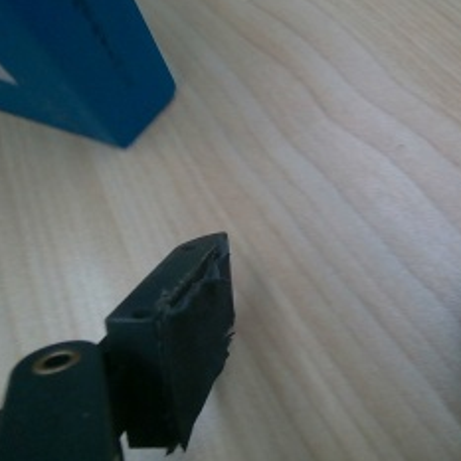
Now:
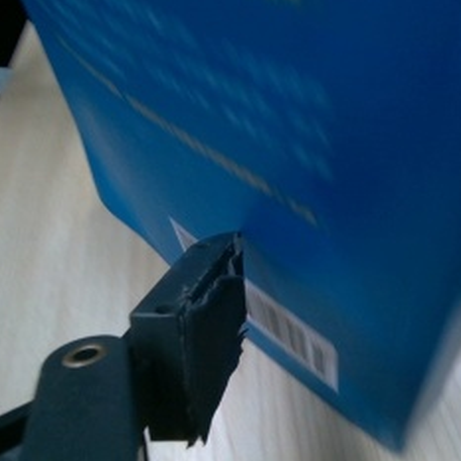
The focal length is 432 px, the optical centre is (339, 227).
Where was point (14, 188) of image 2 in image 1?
out of view
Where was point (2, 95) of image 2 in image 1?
out of view
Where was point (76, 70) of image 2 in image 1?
out of view
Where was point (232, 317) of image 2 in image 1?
on the gripper
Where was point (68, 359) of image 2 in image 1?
on the gripper
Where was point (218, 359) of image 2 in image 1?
on the gripper
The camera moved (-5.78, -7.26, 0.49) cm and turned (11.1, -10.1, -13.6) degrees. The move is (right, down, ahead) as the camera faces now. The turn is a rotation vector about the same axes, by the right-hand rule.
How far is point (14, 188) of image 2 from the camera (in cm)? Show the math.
Match in image 1: out of view, so can't triangulate
Estimated depth ≈ 21.0 cm
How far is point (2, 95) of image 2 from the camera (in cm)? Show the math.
Match in image 1: out of view, so can't triangulate
Estimated depth ≈ 26.3 cm
